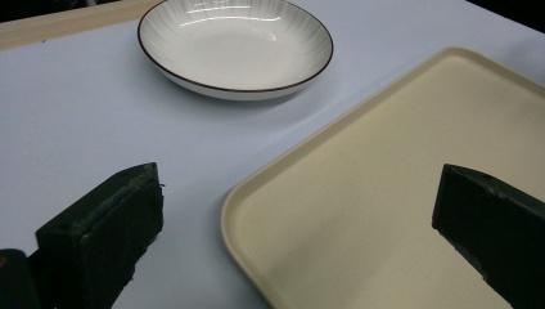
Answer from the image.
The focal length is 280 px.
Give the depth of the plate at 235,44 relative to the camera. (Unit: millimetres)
312 millimetres or so.

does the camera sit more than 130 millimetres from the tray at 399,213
Yes

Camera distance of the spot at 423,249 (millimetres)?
Approximately 185 millimetres.

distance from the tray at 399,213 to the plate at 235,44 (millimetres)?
Straight line: 239 millimetres.

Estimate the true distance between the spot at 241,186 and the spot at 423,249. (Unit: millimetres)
That's roughly 129 millimetres.

